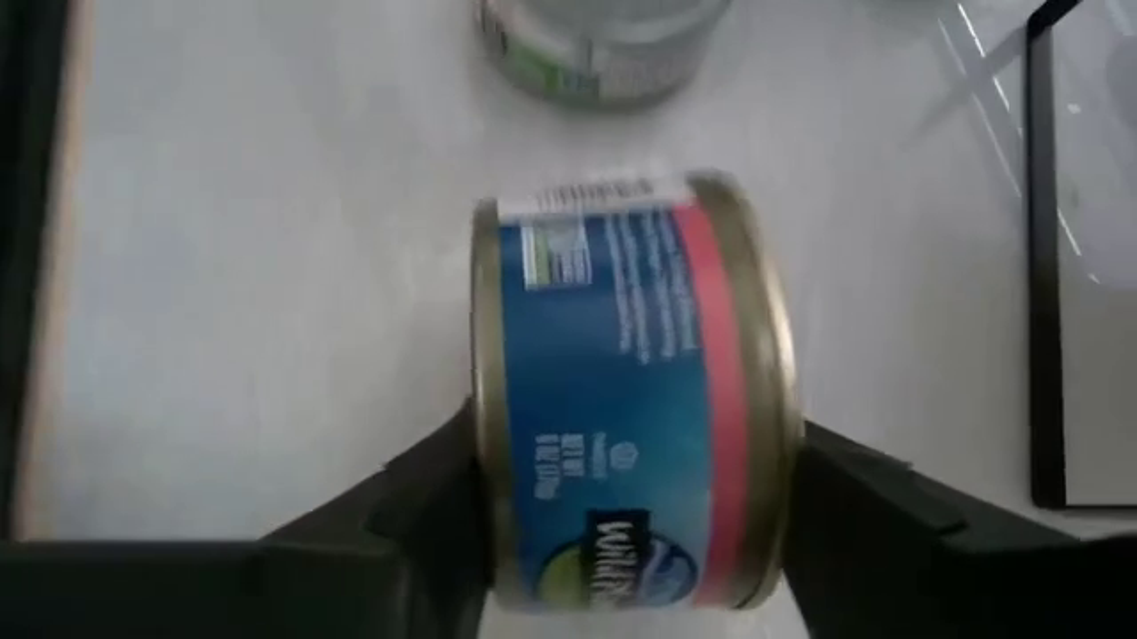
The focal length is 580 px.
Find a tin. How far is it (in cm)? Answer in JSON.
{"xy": [626, 384], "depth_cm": 7.8}
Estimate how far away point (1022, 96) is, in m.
0.236
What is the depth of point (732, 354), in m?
0.080
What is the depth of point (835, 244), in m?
0.199
